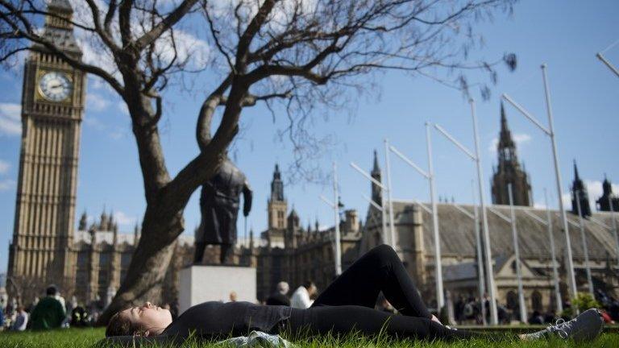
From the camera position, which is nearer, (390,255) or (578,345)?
(578,345)

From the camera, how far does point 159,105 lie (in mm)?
9992

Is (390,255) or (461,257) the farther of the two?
(461,257)

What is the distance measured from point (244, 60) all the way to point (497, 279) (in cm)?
4839

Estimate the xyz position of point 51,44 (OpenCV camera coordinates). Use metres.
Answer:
(-4.65, -2.33, 9.83)

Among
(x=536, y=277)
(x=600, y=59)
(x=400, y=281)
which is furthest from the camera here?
(x=536, y=277)

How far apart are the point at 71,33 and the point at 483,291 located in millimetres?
26405

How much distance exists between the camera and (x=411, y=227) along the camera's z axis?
6512 centimetres

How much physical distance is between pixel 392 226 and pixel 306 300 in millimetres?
23397

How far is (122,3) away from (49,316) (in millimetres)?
7103

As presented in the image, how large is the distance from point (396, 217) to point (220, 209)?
55.3 metres

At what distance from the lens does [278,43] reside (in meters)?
9.64

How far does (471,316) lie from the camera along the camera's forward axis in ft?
97.7

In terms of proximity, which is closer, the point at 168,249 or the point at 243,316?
the point at 243,316

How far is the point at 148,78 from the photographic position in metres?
10.5

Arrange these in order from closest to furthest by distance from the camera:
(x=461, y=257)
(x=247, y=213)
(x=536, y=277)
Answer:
1. (x=247, y=213)
2. (x=536, y=277)
3. (x=461, y=257)

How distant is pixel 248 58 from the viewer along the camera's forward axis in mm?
10031

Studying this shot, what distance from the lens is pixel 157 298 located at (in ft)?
32.2

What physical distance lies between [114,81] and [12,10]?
1.98 meters

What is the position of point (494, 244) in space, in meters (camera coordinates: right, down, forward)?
(22.98, 8.76, 67.81)

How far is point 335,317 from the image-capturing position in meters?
3.26

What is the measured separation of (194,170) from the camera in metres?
9.24

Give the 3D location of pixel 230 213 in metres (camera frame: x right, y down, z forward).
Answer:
(-1.69, 0.86, 11.77)
